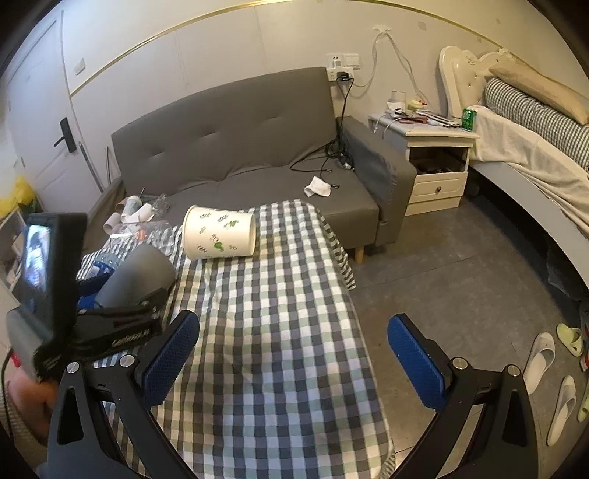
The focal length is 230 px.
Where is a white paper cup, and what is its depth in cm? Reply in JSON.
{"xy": [211, 233], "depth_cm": 25.2}
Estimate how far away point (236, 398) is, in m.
0.161
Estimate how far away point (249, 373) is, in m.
0.178
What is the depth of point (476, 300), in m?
0.672
